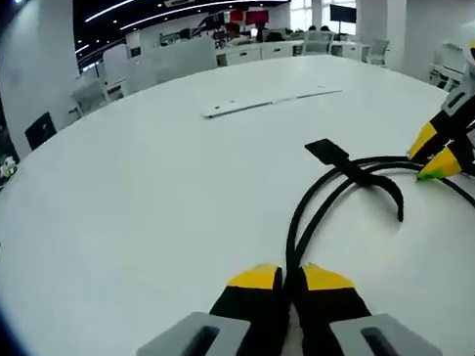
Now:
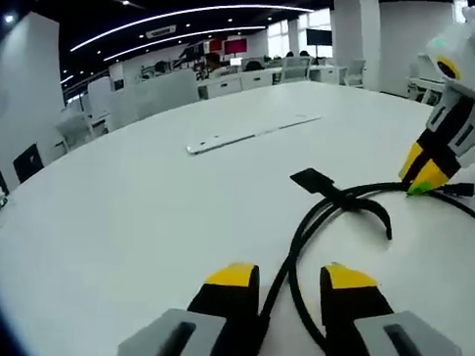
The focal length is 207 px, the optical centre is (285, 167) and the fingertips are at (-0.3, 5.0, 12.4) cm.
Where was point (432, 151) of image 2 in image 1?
[447, 136]
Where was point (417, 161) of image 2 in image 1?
[430, 143]
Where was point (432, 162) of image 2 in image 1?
[448, 150]
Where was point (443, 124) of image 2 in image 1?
[461, 110]
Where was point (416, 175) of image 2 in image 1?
[429, 160]
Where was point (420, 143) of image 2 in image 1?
[434, 124]
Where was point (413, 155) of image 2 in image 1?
[426, 136]
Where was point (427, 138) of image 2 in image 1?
[442, 121]
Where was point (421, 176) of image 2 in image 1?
[435, 162]
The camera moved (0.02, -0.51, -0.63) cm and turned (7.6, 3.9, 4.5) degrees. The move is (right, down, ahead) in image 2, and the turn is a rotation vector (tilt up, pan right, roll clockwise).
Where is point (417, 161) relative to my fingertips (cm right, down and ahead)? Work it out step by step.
Same point in image 1: (430, 143)
Lens distortion: too large to triangulate
Estimated depth ≈ 19.8 cm
Right of the camera ≈ 14.9 cm
Down from the camera ≈ -0.6 cm
From the fingertips = (right, down, depth) - fingertips = (14.9, -0.6, 19.8) - (-0.3, 5.0, 12.4) = (15.2, -5.6, 7.4) cm
Between the fingers? no
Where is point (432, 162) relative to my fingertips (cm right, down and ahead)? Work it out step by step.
Same point in image 1: (448, 150)
Lens distortion: too large to triangulate
Estimated depth ≈ 17.1 cm
Right of the camera ≈ 14.9 cm
Down from the camera ≈ -0.5 cm
From the fingertips = (right, down, depth) - fingertips = (14.9, -0.5, 17.1) - (-0.3, 5.0, 12.4) = (15.2, -5.5, 4.7) cm
Between the fingers? no
